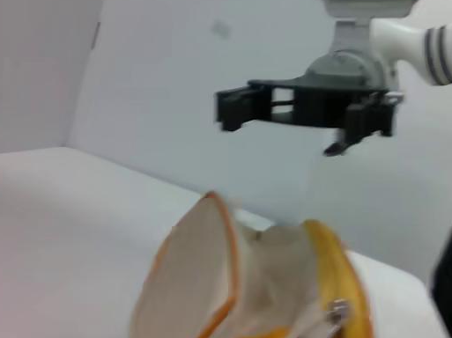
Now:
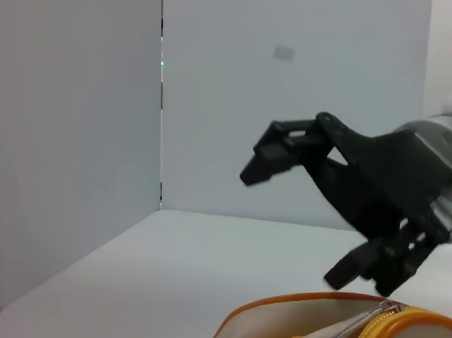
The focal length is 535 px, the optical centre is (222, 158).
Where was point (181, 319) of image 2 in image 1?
[42, 223]
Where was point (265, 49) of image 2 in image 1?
[206, 20]
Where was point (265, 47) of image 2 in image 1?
[206, 18]
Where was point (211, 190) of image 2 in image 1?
[119, 140]
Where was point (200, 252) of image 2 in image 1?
[87, 185]
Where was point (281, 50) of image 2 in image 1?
[220, 25]
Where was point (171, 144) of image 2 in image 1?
[93, 86]
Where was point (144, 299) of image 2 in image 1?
[13, 201]
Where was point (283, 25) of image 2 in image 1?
[228, 2]
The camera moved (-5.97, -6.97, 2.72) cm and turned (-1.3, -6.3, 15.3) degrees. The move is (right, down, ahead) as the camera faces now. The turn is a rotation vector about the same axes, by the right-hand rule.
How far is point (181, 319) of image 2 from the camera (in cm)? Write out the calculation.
Match in image 1: (42, 223)
Lens distortion: small
With the camera's turn undone = (42, 223) rotated by (1.3, 6.3, -15.3) degrees = (126, 245)
Disparity in y = 245 - 319 = -74 px
Pixels from centre = 245 - 158 = 87 px
Depth = (focal length × move down - pixels from centre × move ahead) / disparity = (535 × (-6.97) - 87 × 2.72) / (-74) = (-3728.95 - 236.64) / (-74) = -3965.59 / (-74) = 53.6 cm
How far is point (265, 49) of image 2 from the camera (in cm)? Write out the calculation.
Match in image 1: (206, 20)
Lens distortion: small
With the camera's turn undone = (206, 20) rotated by (1.3, 6.3, -15.3) degrees = (227, 9)
Disparity in y = 9 - 49 = -40 px
Pixels from centre = 9 - 158 = -149 px
Depth = (focal length × move down - pixels from centre × move ahead) / disparity = (535 × (-6.97) - (-149) × 2.72) / (-40) = (-3728.95 - (-405.28)) / (-40) = -3323.67 / (-40) = 83.1 cm
